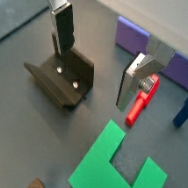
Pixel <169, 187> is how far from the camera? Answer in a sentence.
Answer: It's 217 mm away.
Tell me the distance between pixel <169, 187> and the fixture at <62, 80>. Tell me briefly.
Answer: roughly 242 mm
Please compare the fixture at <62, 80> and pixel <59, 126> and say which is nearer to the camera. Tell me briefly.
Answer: pixel <59, 126>
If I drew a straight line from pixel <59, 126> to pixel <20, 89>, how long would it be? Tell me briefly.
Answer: approx 117 mm
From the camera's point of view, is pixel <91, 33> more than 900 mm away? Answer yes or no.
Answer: No
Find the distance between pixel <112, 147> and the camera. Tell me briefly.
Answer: 211 mm.
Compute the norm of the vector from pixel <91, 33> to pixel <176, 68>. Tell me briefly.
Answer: Looks like 217 mm.
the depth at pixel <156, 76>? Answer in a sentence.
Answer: It's 290 mm away.
